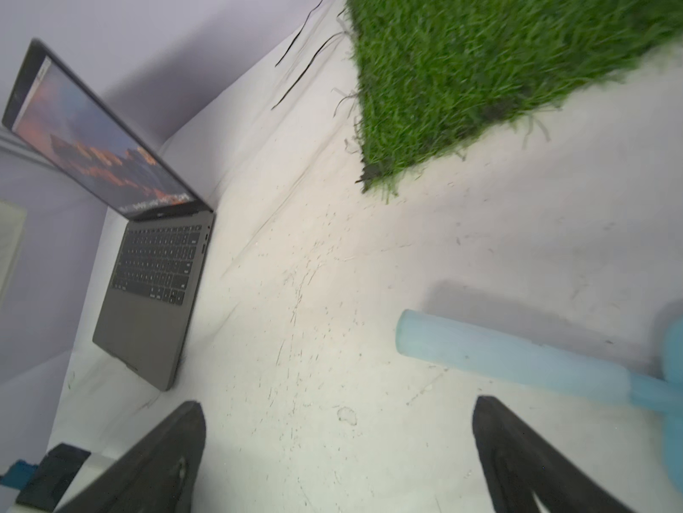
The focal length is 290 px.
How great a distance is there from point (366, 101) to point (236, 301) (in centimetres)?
23.0

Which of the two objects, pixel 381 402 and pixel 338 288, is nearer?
pixel 381 402

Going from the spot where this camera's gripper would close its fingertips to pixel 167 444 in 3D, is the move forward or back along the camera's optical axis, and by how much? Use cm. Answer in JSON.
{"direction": "back", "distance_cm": 2.0}

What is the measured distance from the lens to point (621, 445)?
0.133 metres

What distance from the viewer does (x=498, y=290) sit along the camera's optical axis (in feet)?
0.573

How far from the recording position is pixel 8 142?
585mm

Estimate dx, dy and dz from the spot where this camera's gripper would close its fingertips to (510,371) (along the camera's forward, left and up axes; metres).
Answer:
(0.047, -0.084, -0.004)

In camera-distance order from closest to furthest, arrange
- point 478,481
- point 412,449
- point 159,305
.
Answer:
point 478,481 < point 412,449 < point 159,305

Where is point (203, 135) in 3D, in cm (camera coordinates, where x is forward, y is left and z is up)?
(46.6, 22.9, 18.7)

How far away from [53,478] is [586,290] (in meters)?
0.362

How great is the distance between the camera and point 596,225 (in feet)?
0.510

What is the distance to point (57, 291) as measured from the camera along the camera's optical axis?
24.60 inches

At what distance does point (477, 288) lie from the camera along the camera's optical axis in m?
0.181

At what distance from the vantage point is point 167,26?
1.312ft

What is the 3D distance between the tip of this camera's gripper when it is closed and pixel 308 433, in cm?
15.3

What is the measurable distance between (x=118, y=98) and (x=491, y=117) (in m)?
0.624

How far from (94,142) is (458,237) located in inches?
17.03

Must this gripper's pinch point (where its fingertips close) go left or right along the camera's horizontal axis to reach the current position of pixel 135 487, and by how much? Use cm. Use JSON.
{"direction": "left", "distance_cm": 4.5}

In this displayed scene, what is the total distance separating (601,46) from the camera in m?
0.164

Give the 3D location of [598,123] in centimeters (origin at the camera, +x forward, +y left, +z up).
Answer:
(16.5, -14.6, 7.0)

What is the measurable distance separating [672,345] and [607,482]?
63mm

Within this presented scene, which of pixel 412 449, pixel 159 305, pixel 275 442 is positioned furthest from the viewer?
pixel 159 305

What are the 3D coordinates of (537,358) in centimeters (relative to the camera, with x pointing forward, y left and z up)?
(14.0, -9.3, -4.5)

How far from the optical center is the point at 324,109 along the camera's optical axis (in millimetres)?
306

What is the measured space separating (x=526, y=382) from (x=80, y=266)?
0.878 metres

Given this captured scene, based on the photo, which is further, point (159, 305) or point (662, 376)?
point (159, 305)

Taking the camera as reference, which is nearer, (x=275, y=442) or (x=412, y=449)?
(x=412, y=449)
